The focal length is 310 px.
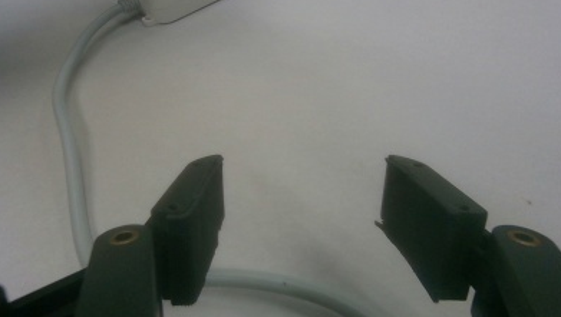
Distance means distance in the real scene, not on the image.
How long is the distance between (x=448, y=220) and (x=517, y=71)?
21.2cm

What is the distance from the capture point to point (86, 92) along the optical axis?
22.7 cm

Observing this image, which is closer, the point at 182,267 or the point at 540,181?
the point at 182,267

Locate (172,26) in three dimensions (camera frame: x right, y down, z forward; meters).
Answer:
(-0.095, -0.117, 0.272)

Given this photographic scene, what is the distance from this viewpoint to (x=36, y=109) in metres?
0.220

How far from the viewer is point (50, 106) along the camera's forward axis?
22.1 centimetres

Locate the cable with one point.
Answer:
(69, 148)

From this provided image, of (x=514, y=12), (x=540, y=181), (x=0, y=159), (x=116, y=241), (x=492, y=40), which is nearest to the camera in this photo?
(x=116, y=241)

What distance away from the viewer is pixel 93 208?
171 millimetres

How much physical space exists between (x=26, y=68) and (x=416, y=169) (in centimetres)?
30.3

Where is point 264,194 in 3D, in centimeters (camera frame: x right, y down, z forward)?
(-0.9, 2.0, 17.1)

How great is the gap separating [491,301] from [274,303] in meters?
0.095

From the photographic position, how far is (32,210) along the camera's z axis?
0.172 meters

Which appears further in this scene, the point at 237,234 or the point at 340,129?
the point at 340,129

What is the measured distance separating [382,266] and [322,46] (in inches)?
6.65

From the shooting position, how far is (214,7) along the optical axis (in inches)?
11.32

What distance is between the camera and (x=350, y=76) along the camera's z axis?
22.3cm

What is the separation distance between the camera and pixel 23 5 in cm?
31.5
